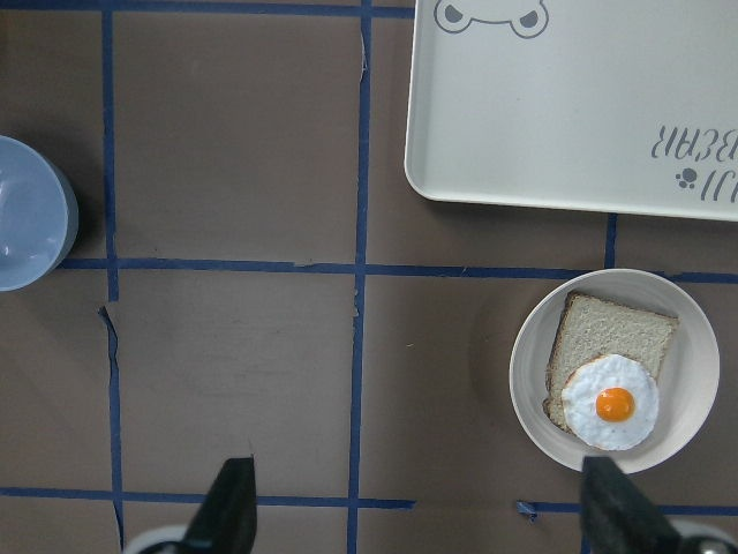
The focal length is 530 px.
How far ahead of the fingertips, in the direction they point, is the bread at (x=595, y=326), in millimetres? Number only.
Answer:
342
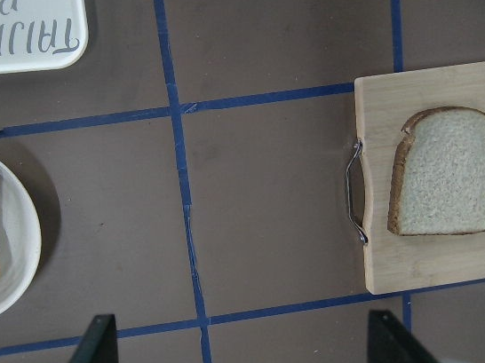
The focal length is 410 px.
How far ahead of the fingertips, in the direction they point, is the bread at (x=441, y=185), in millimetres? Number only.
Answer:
275
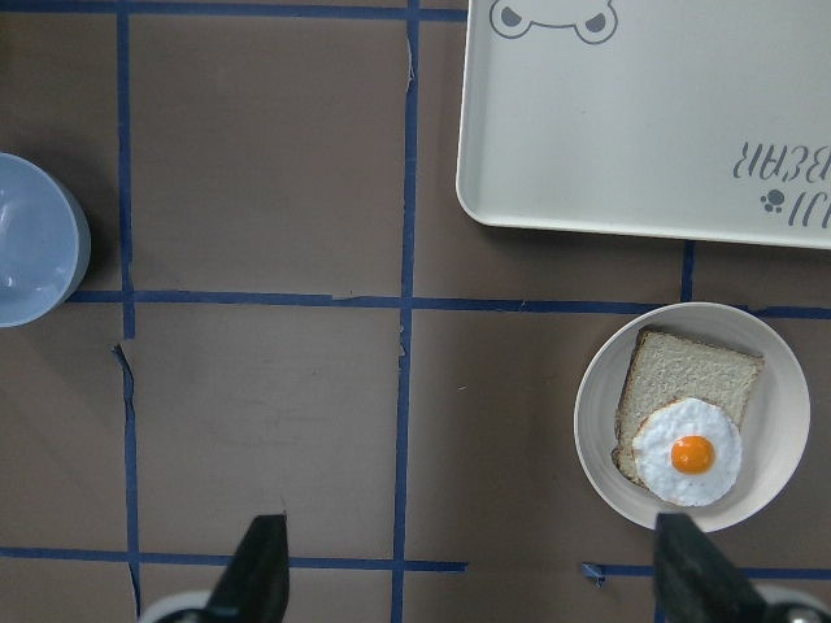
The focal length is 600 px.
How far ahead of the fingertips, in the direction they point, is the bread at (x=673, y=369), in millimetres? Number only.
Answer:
344
